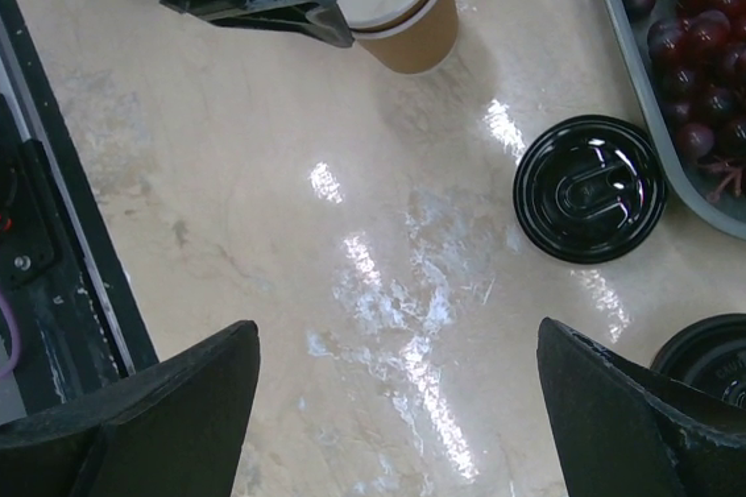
**Question:** How far must the end effector move forward until its tips are level with the grey fruit tray @ (715,210)? (in mm) Format: JSON
**Answer:** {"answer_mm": 114}

**Question:** Estimate how far the grey fruit tray @ (715,210) sits to the left or right of the gripper tips. (in mm) Format: JSON Positive means left.
**Answer:** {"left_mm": -165}

**Question:** fingertips to the matching lidless brown cup @ (411,11), forward component along the approach axis only? (in mm) Format: JSON
**Answer:** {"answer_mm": 216}

**Question:** How far in front of the tool tip does the loose black lid @ (589,189) sit along the gripper's pointing direction, ignoring sideways offset? (in mm) Format: JSON
**Answer:** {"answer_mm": 167}

**Question:** Would you need to slide right to line up with the loose black lid @ (589,189)? Format: JSON
**Answer:** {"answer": true}

